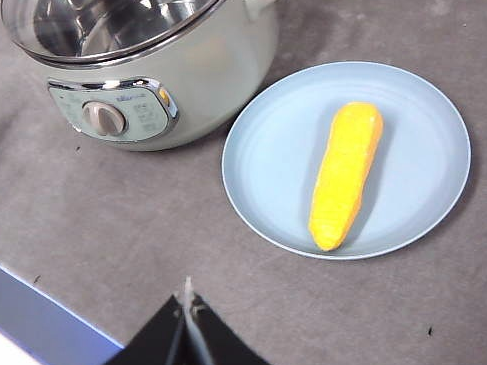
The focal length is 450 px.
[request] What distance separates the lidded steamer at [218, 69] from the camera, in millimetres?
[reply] approx. 384 mm
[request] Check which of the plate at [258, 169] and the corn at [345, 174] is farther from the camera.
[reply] the plate
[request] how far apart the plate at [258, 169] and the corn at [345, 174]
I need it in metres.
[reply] approx. 0.09 m
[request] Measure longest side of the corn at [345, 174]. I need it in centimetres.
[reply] approx. 13 cm
